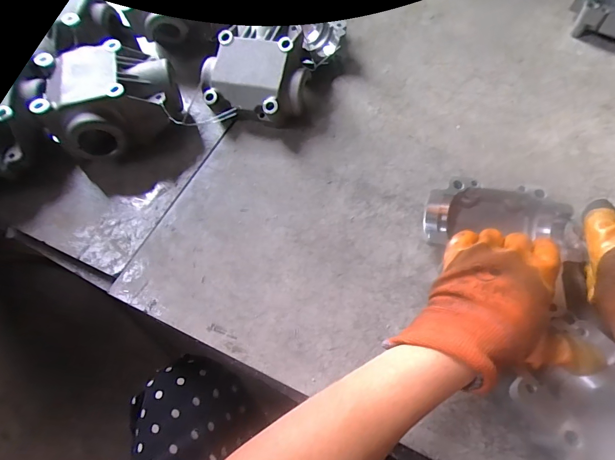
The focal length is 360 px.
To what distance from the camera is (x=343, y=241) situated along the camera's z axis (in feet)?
1.284

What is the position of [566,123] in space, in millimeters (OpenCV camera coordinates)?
(330, -136, 460)

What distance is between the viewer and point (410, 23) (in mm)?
571

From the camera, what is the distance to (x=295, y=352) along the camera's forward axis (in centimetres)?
33.7

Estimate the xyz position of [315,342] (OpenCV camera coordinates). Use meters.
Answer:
(0.008, 0.105, 0.337)

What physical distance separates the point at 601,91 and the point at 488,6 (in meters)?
0.221

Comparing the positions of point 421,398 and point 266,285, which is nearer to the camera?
point 421,398

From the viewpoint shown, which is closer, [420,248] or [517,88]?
[420,248]

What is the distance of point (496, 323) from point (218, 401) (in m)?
0.286

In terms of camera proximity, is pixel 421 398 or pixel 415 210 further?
pixel 415 210

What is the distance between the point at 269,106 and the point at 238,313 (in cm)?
24.8

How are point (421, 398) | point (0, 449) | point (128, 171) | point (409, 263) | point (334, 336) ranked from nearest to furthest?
point (421, 398) < point (334, 336) < point (409, 263) < point (128, 171) < point (0, 449)

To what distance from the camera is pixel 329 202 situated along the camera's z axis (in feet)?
1.370

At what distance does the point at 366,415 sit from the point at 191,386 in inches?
8.89

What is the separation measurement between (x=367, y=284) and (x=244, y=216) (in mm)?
159

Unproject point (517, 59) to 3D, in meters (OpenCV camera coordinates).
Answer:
(0.305, -0.247, 0.523)

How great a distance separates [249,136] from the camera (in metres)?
0.473

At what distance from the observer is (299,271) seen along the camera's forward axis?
380 millimetres

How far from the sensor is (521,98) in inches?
19.08

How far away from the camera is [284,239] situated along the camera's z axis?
0.396 m

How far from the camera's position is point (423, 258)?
381 millimetres

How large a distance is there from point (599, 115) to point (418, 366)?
1.447 ft

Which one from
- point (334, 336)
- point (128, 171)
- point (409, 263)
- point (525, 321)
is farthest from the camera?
point (128, 171)
